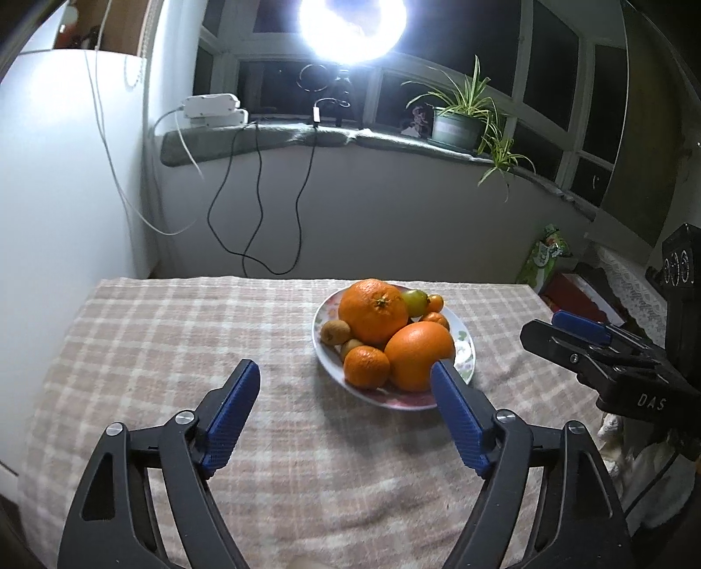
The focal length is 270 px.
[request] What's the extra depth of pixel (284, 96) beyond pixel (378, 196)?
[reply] Looks like 437 mm.
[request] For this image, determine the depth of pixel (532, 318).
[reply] Around 390 mm.
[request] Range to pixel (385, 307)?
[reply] About 263 mm from the camera.
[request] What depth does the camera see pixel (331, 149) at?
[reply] Roughly 524 mm.
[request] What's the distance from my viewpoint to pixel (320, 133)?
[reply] Depth: 498 mm.
